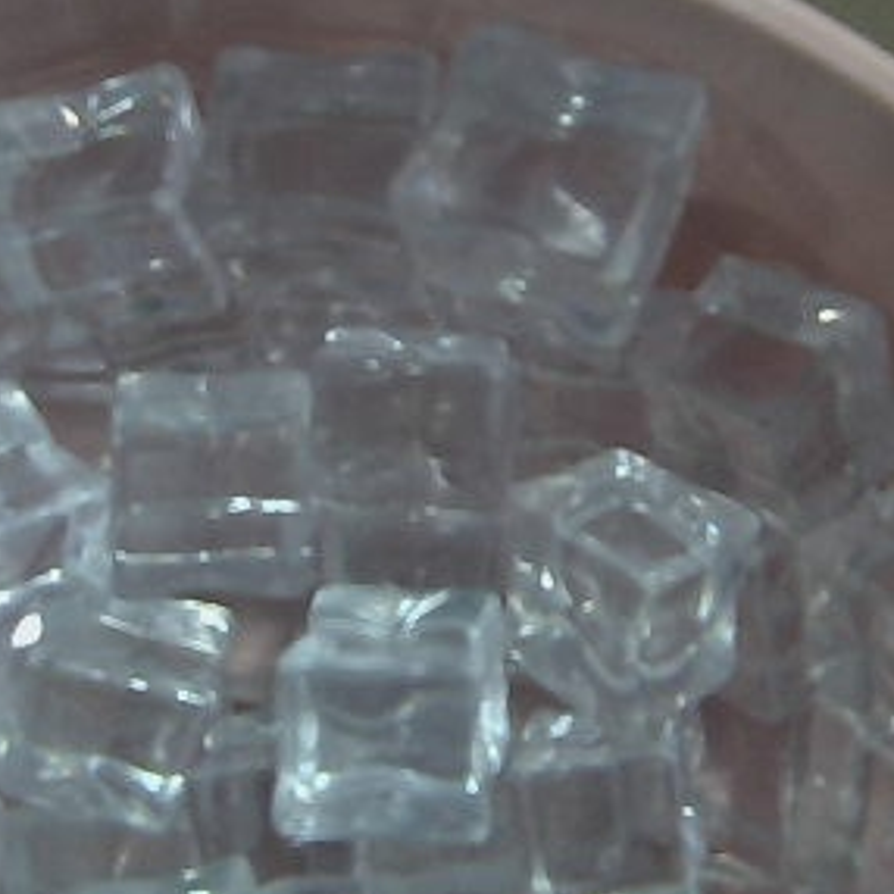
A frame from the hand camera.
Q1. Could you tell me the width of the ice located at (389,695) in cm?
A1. 2.5 centimeters.

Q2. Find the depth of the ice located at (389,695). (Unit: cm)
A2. 16.2 centimeters.

